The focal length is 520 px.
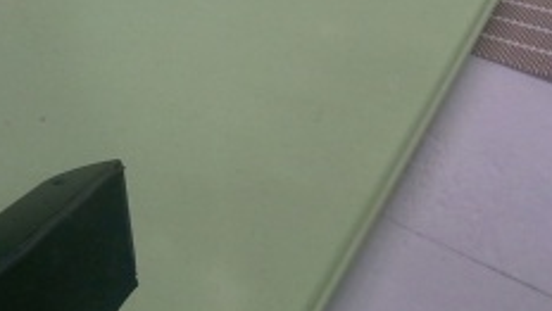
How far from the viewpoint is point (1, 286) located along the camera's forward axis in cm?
6.3

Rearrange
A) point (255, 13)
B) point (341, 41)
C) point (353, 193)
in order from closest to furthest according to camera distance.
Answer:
1. point (353, 193)
2. point (341, 41)
3. point (255, 13)

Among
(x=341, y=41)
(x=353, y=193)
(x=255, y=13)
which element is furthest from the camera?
(x=255, y=13)

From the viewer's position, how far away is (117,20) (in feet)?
0.917

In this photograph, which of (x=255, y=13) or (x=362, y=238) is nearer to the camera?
(x=362, y=238)

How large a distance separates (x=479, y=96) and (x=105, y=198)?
0.566ft

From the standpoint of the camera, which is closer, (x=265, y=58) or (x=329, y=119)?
(x=329, y=119)

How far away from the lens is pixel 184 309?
19.2 cm

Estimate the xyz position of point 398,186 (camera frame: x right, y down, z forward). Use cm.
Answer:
(4.8, 1.2, 19.9)

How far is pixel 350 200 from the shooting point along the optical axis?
7.83 inches

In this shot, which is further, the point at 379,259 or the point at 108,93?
the point at 108,93

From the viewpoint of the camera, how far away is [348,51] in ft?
0.774

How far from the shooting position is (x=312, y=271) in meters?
0.188

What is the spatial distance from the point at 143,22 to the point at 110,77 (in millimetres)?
36

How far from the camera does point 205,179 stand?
218 millimetres

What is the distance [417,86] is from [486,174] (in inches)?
1.94

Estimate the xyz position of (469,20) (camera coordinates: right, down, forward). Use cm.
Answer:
(9.0, -6.3, 22.9)

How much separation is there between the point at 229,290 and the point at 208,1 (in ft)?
0.504

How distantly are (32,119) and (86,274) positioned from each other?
19.8 centimetres

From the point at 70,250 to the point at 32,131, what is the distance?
0.196 metres

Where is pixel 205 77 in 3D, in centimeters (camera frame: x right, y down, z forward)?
(-3.2, -3.7, 24.7)

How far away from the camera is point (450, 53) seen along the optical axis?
223 mm

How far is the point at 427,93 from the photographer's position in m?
0.216
